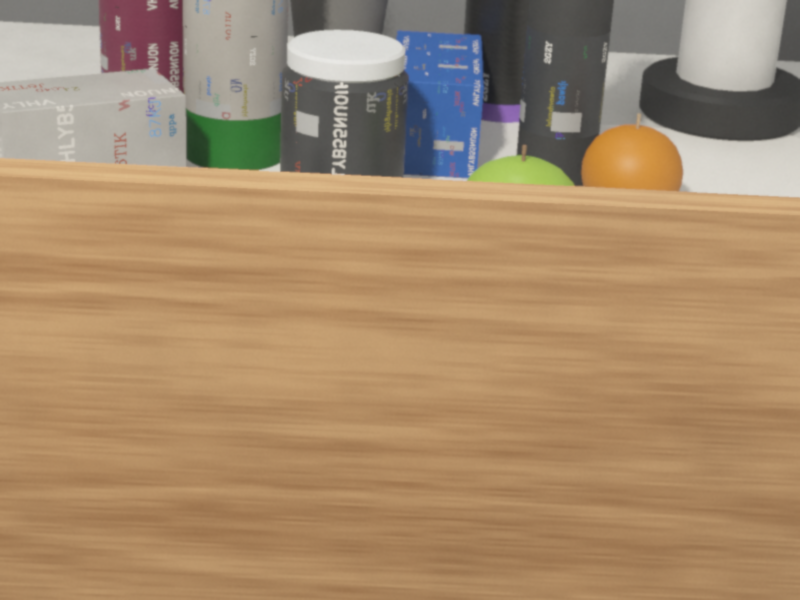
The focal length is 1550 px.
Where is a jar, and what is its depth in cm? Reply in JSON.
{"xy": [344, 105], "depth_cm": 100.3}
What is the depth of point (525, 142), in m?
1.138
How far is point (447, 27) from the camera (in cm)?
162.6
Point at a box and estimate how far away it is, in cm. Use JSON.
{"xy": [442, 103], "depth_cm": 112.7}
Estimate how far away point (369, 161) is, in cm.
102.3
